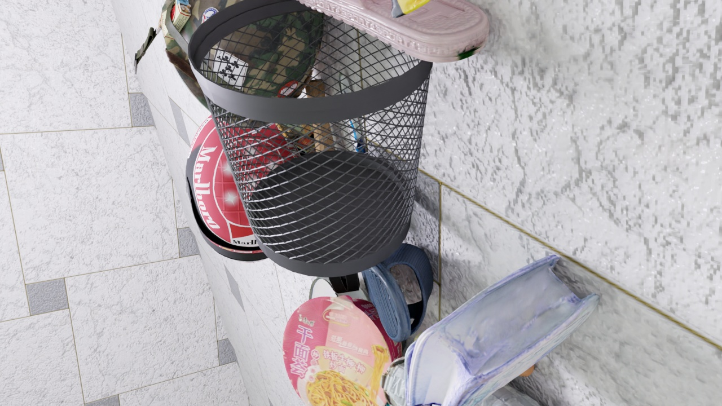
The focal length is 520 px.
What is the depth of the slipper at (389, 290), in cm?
66.0
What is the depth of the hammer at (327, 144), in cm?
74.0
